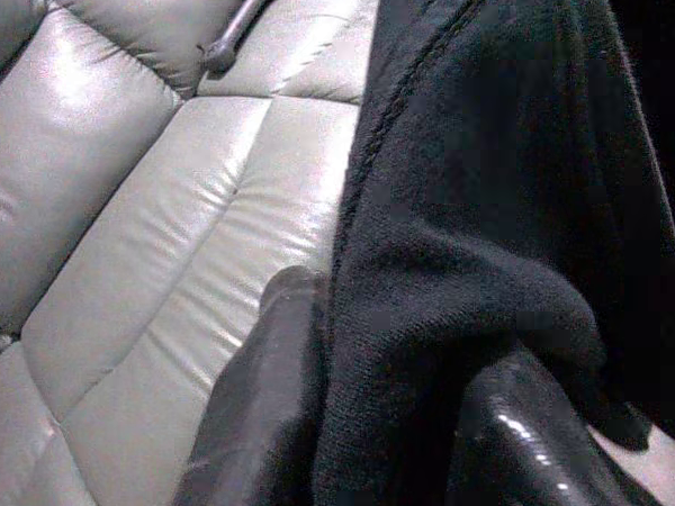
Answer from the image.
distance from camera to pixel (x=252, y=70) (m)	0.760
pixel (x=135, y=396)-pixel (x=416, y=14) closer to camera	pixel (x=416, y=14)
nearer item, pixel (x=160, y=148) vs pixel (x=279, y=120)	pixel (x=279, y=120)
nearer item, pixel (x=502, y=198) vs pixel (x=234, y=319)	pixel (x=502, y=198)
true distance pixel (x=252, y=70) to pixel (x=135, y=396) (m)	0.535
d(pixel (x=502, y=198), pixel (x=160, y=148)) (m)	0.810
